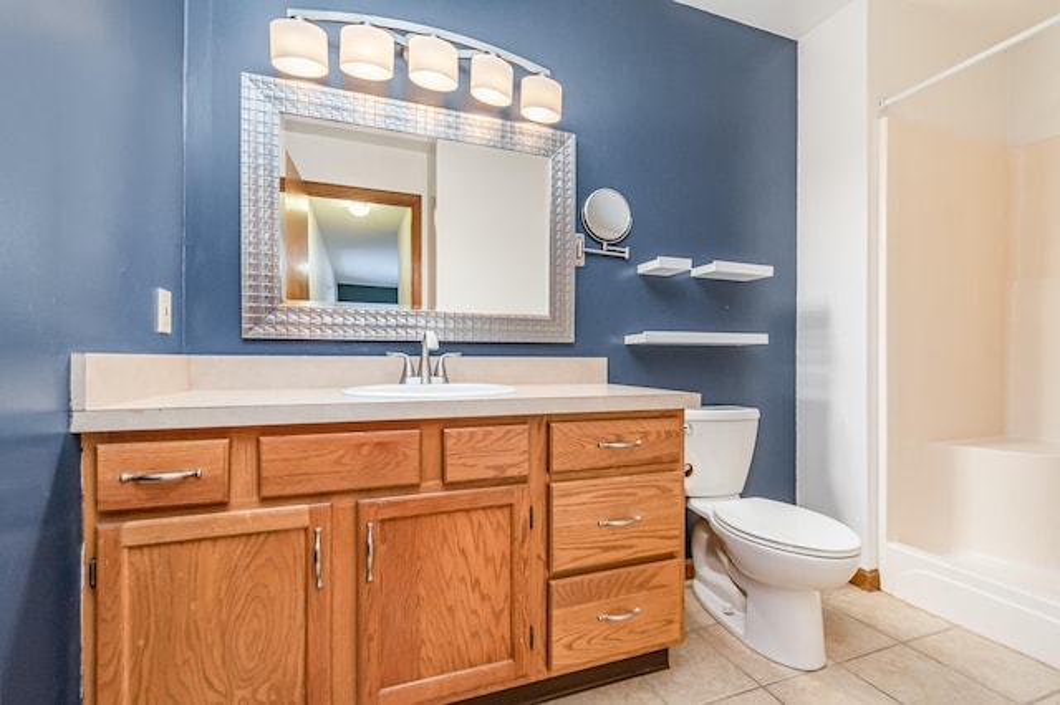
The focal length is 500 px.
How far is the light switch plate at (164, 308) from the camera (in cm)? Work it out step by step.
Endpoints: (163, 288), (163, 334)
Physical size ≈ 12.3 cm
Apparent size = 334 - 288 = 46 px
Distance from the camera = focal length × physical size / apparent size = 500 × 12.3 / 46 = 133.7 cm
